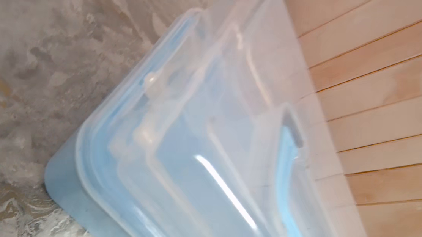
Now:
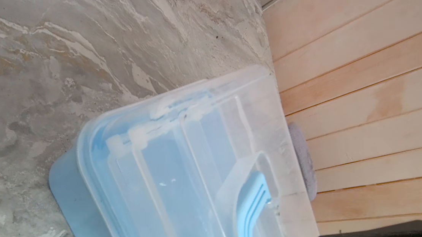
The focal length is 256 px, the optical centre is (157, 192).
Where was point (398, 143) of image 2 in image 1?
[415, 126]
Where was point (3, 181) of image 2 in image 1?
[23, 104]
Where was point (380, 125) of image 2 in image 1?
[396, 107]
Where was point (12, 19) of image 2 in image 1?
out of view
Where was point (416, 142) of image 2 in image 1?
out of view
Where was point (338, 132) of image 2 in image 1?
[352, 115]
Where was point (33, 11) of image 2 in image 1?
out of view
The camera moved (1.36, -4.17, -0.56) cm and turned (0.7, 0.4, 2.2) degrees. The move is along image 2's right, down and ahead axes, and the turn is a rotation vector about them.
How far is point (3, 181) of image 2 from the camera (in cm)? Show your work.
Same point in image 1: (23, 104)
Lens distortion: small, but non-square pixels can throw off triangulation
Estimated depth ≈ 17.4 cm
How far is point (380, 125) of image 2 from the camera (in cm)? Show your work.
Same point in image 1: (396, 107)
Lens distortion: small, but non-square pixels can throw off triangulation
Estimated depth ≈ 51.5 cm
